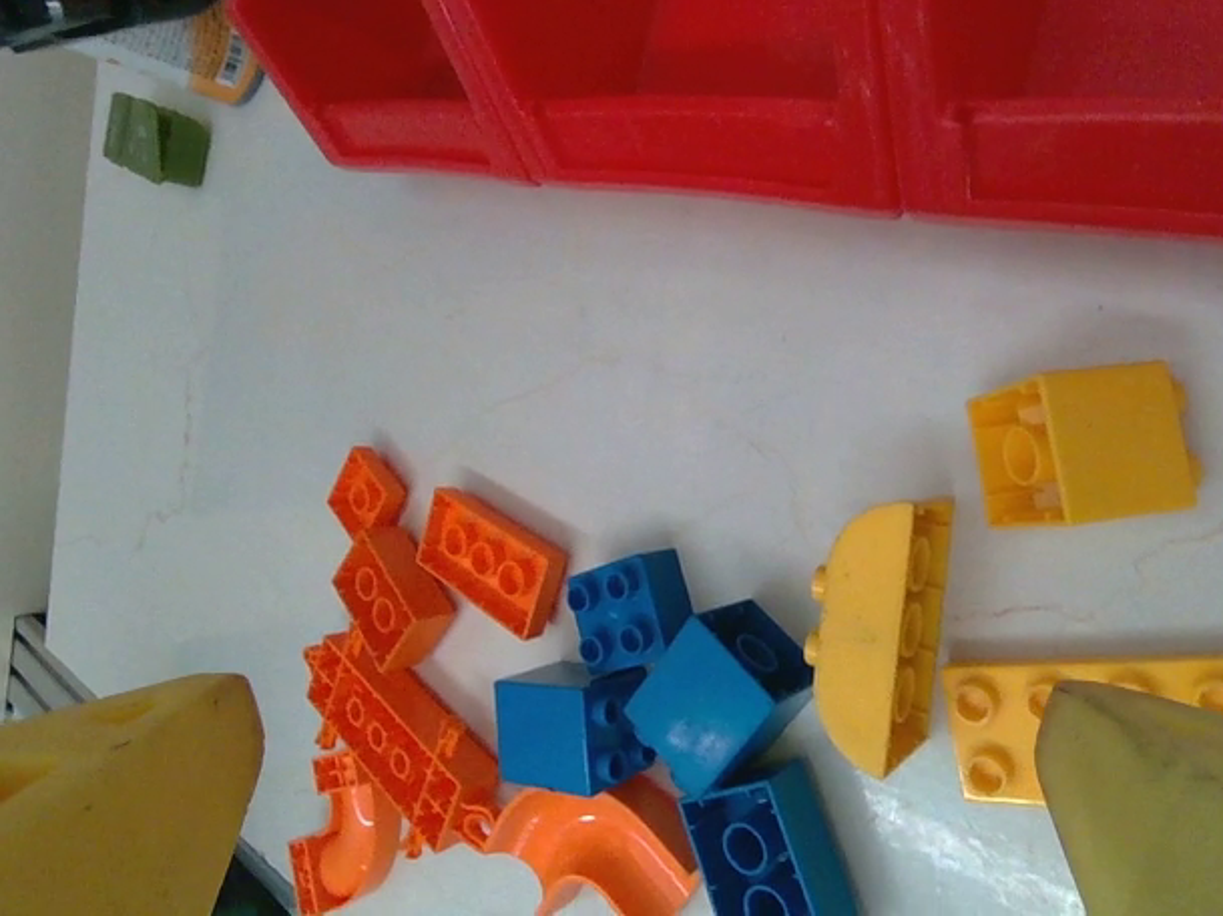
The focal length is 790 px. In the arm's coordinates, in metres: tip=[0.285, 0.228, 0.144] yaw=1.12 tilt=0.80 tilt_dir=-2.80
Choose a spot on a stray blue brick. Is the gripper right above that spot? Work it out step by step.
Stray blue brick: at (631, 603)
Going straight down, the gripper lands at: (946, 595)
Offset right in the image ≈ -0.089 m
Offset up in the image ≈ -0.010 m
Image right, in the arm's axes = (cos(yaw), sin(yaw)) = (cos(1.12), sin(1.12)) = (0.436, 0.900)
Image up, in the arm's axes = (-sin(yaw), cos(yaw)) = (-0.900, 0.436)
Move = offset right * image right + offset up * image up = -0.089 * (0.436, 0.900) + (-0.010) * (-0.900, 0.436) = (-0.030, -0.084) m
Goal = tip + move = (0.285, 0.228) + (-0.030, -0.084) = (0.255, 0.144) m
Length of the move = sqrt((-0.030)^2 + (-0.084)^2) = 0.089 m
Lined up (within 0.02 m)? 0.089 >= 0.02, so no
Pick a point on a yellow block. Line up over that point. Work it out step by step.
Yellow block: at (880, 583)
Going straight down, the gripper lands at: (946, 595)
Offset right in the image ≈ -0.008 m
Offset up in the image ≈ 0.005 m
Image right, in the arm's axes = (cos(yaw), sin(yaw)) = (cos(1.12), sin(1.12)) = (0.436, 0.900)
Image up, in the arm's axes = (-sin(yaw), cos(yaw)) = (-0.900, 0.436)
Move = offset right * image right + offset up * image up = -0.008 * (0.436, 0.900) + 0.005 * (-0.900, 0.436) = (-0.008, -0.005) m
Goal = tip + move = (0.285, 0.228) + (-0.008, -0.005) = (0.277, 0.223) m
Length of the move = sqrt((-0.008)^2 + (-0.005)^2) = 0.009 m
Lined up already (within 0.02 m)? 0.009 < 0.02, so yes
